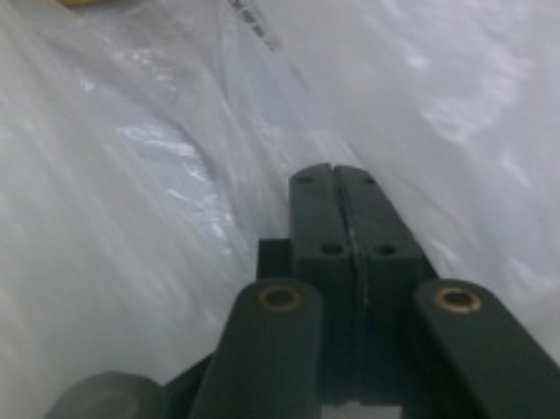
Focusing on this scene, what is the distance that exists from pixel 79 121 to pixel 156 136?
15 mm

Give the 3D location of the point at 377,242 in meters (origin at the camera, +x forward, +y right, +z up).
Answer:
(0.082, 0.015, -0.005)

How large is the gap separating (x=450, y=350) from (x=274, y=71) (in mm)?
71

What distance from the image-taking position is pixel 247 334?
65 mm

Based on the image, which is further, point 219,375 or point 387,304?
point 387,304

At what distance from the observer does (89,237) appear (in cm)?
9.6

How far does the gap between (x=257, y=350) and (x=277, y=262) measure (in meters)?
0.025

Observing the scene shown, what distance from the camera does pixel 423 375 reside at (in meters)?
0.075

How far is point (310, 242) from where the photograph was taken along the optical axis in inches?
3.23

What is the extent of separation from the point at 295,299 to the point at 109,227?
42 mm

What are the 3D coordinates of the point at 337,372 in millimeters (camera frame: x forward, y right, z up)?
(84, 9, -25)

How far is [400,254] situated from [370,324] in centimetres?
1.1

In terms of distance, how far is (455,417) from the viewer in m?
0.061

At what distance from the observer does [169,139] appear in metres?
0.108

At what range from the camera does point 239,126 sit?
0.361 ft

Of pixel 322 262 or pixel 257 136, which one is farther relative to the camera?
pixel 257 136

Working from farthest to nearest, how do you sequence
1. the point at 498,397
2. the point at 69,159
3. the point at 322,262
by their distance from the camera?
the point at 69,159, the point at 322,262, the point at 498,397

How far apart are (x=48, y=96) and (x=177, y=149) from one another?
0.026m

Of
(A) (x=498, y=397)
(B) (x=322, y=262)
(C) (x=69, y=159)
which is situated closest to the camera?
(A) (x=498, y=397)

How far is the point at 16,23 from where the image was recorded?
0.105 meters

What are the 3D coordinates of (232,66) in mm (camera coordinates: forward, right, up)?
(115, -10, 31)

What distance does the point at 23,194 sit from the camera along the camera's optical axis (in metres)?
0.096

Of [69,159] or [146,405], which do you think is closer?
[146,405]
